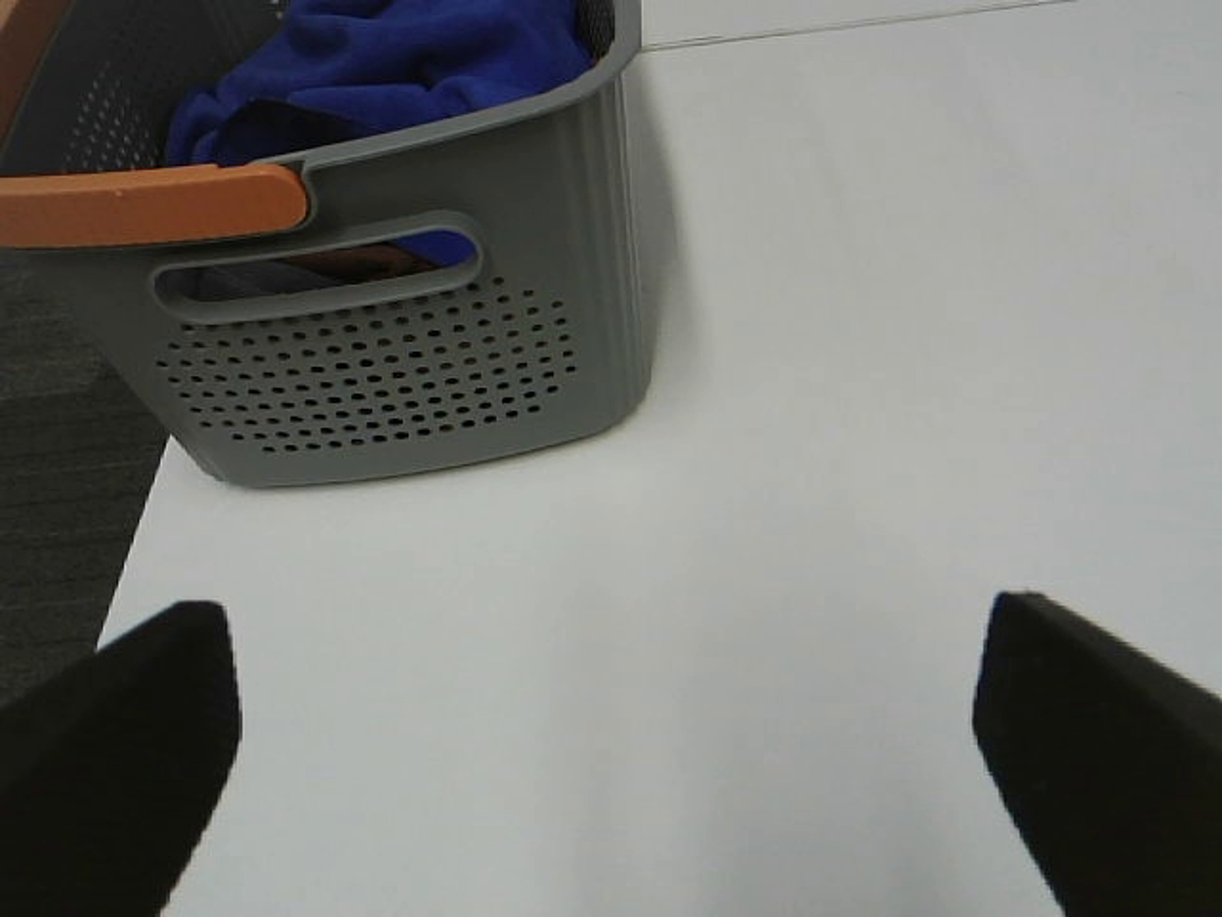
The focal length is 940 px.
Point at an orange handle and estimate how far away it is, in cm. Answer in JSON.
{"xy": [151, 203], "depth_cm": 31.0}
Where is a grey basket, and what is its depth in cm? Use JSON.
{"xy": [411, 365], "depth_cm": 39.3}
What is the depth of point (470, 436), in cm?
43.7
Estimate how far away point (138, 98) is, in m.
0.496
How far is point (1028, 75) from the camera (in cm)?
61.7
